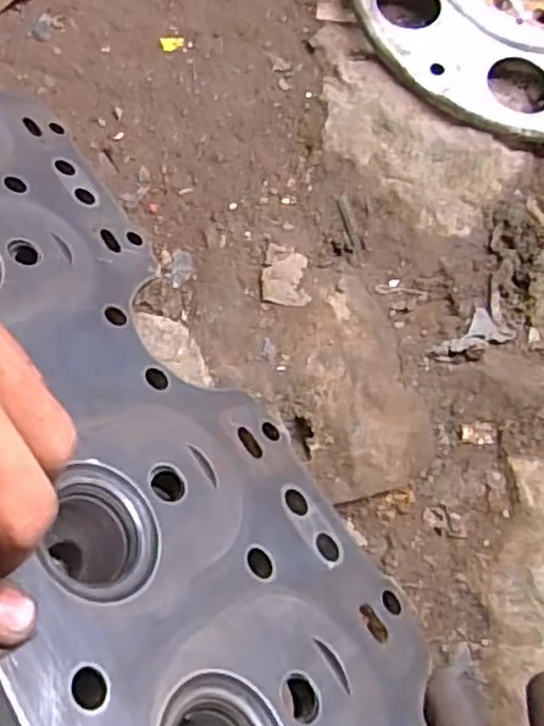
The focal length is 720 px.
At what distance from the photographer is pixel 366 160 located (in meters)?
0.48

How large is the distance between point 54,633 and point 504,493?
0.976 ft

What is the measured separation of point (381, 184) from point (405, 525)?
0.21 meters

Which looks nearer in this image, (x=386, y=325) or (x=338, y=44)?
(x=386, y=325)

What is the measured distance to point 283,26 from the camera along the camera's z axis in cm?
50.8

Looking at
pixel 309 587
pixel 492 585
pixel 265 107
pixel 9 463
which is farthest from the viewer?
pixel 265 107

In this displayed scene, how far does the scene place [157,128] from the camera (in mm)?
473

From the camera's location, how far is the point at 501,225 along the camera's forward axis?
48.5cm

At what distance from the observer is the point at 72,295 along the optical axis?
0.32m

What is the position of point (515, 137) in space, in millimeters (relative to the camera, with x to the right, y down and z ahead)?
(165, -156, 493)

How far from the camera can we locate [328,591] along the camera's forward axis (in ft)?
1.03

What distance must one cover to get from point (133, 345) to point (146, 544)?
3.73 inches

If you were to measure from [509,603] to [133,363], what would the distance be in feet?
0.85

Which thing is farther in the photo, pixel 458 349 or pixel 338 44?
pixel 338 44

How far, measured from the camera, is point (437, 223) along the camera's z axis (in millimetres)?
478

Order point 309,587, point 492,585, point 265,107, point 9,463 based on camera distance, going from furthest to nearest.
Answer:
point 265,107, point 492,585, point 309,587, point 9,463

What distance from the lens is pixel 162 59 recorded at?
0.49 meters

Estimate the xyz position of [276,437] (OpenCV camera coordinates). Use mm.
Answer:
(1, 33, 352)

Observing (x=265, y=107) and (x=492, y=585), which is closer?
(x=492, y=585)

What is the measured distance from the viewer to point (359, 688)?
29.4 centimetres

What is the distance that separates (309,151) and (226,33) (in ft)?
0.38

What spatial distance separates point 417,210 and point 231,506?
0.847 ft

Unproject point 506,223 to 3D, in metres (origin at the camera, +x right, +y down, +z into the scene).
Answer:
(0.154, -0.094, 0.485)
